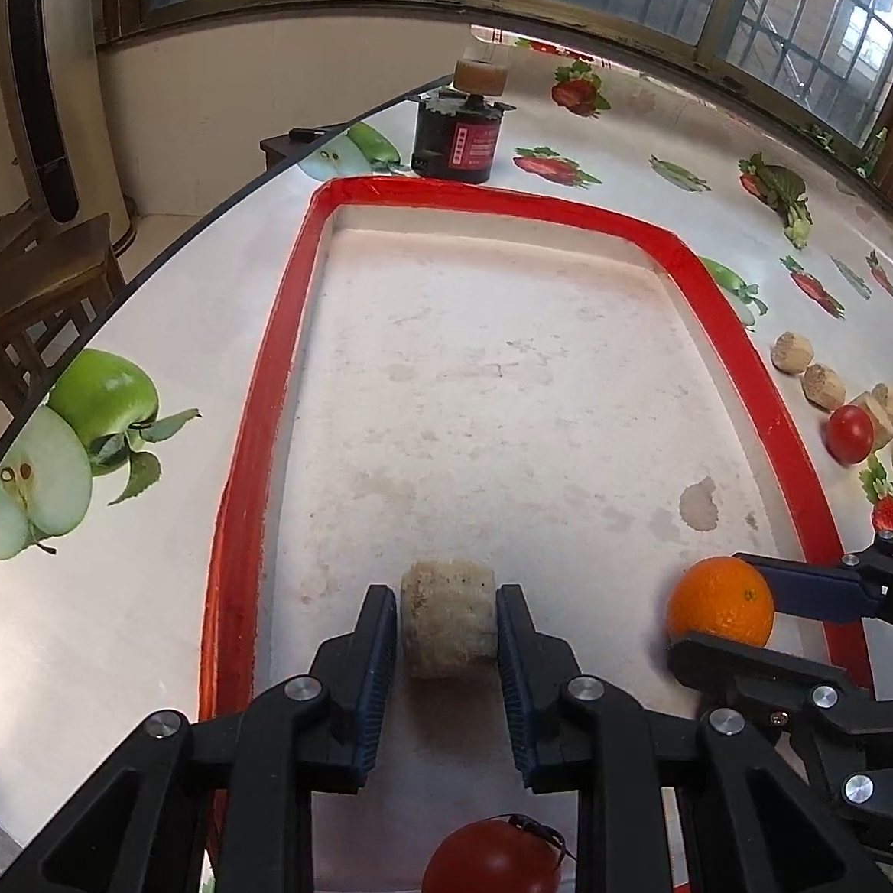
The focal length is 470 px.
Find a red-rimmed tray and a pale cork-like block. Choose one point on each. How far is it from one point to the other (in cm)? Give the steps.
Red-rimmed tray: pixel (253, 452), depth ≈ 12.5 cm
Pale cork-like block: pixel (448, 618), depth ≈ 11.0 cm
Difference in the image plane ≈ 6.8 cm
Depth difference = 12.5 - 11.0 = 1.5 cm
Distance = sqrt(difference in the image plane^2 + depth difference^2) = sqrt(6.8^2 + 1.5^2) = 7.0 cm
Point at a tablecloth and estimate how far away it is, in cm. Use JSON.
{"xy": [543, 123], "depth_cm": 40.4}
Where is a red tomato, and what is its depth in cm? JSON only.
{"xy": [491, 881], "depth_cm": 7.5}
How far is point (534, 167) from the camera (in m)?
0.321
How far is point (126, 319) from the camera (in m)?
0.155
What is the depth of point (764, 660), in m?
0.092
